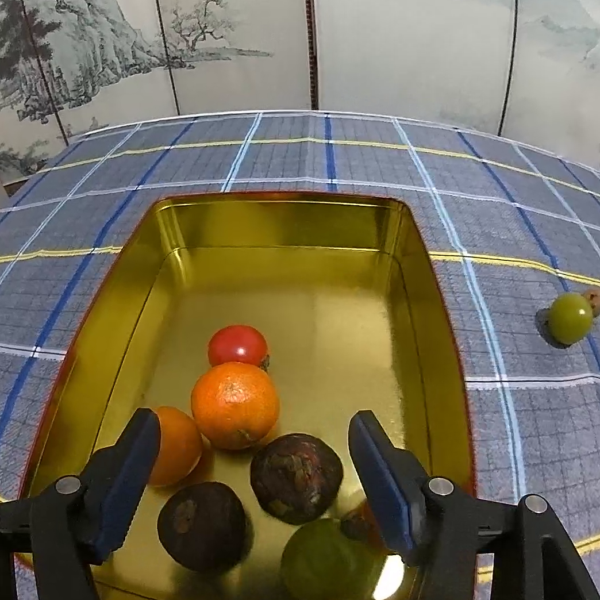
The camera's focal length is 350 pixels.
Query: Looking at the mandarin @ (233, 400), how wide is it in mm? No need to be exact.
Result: About 38 mm.
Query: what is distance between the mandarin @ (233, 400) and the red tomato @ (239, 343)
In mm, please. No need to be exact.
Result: My estimate is 38 mm.
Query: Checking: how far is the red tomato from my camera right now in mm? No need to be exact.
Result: Estimated at 176 mm.
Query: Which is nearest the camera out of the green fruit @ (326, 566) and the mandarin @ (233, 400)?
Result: The green fruit is closer to the camera.
